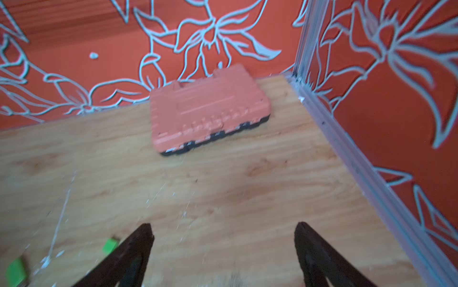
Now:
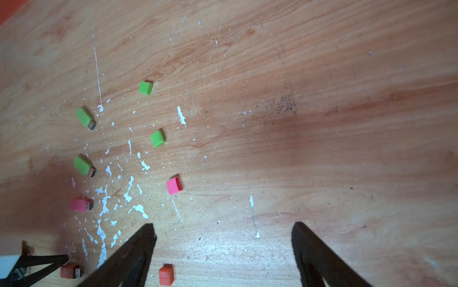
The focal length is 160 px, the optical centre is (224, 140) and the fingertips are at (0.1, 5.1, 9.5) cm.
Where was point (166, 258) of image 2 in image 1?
out of view
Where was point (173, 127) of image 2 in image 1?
out of view
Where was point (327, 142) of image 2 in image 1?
out of view
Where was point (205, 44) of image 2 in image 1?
[175, 213]
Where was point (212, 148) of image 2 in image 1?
out of view
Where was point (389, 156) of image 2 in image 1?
out of view
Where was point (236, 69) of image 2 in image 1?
[197, 241]
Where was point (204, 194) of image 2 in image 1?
out of view
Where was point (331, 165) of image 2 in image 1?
out of view
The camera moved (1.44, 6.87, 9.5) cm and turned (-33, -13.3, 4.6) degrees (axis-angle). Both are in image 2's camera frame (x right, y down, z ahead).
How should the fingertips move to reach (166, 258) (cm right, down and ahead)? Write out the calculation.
Match in image 1: out of view, so can't triangulate
Depth ≈ 21.4 cm
Right of the camera ≈ -7.7 cm
Down from the camera ≈ 14.7 cm
Offset = (right, down, depth) − fingertips = (-7.7, 14.7, 21.4) − (0.1, 5.1, 9.5) = (-7.8, 9.6, 11.9) cm
Between the fingers? no
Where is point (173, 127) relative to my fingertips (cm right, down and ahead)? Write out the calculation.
Match in image 1: out of view, so can't triangulate
Depth ≈ 22.9 cm
Right of the camera ≈ -7.3 cm
Down from the camera ≈ -1.7 cm
Offset = (right, down, depth) − fingertips = (-7.3, -1.7, 22.9) − (0.1, 5.1, 9.5) = (-7.4, -6.8, 13.4) cm
Between the fingers? no
